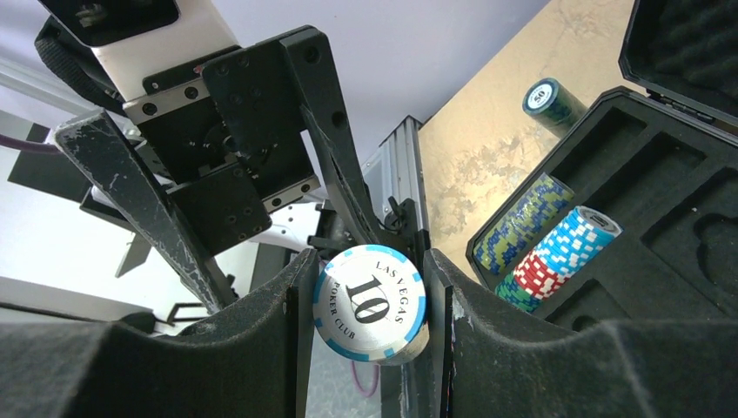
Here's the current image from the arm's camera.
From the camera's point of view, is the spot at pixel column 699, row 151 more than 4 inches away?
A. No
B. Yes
B
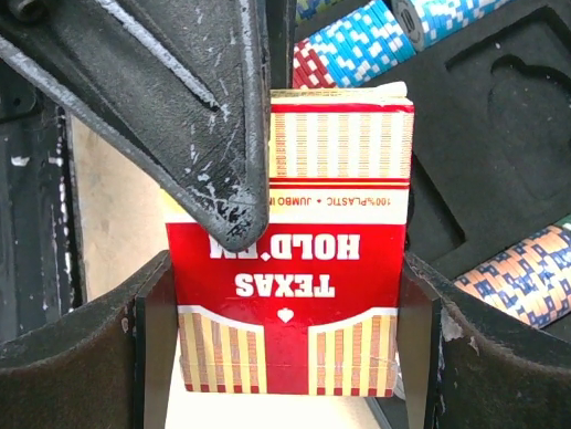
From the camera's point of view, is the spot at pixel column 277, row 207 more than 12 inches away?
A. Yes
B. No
B
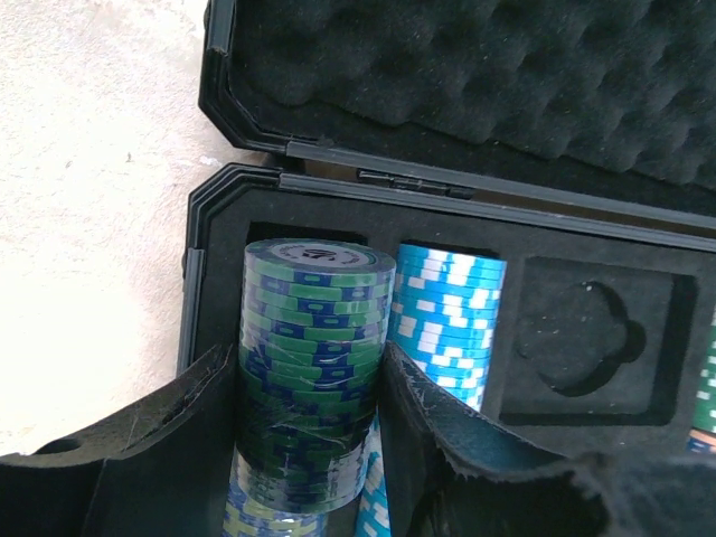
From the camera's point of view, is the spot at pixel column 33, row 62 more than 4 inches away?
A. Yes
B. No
A
